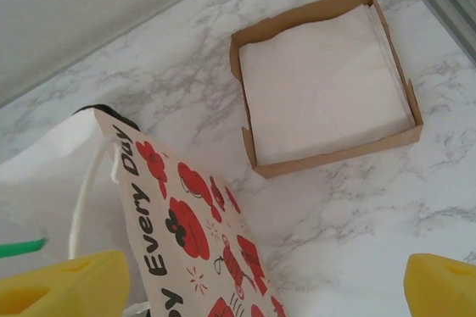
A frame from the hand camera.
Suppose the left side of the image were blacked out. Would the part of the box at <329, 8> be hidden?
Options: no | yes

no

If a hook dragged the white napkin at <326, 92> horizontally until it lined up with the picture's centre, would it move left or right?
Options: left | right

left

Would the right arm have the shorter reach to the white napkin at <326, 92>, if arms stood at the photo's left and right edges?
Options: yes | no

yes

